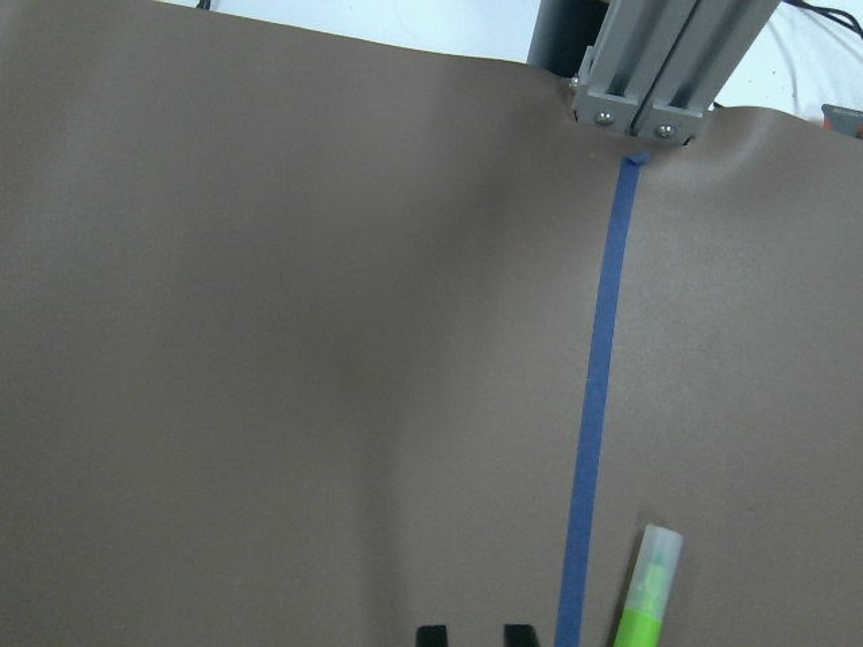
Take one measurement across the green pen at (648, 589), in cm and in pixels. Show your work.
True span: about 1.5 cm
Opposite edges: (630, 585), (668, 594)
Apparent span = sqrt((668 - 630)^2 + (594 - 585)^2) = 39 px
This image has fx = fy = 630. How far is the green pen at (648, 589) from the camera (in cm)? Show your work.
Distance = focal length * true span / apparent span = 630 * 1.5 / 39 = 24.2 cm
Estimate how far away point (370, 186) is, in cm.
32.4
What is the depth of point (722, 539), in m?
0.272
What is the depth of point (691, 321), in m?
0.306
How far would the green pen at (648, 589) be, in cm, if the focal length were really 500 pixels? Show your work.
Distance = focal length * true span / apparent span = 500 * 1.5 / 39 = 19.2 cm
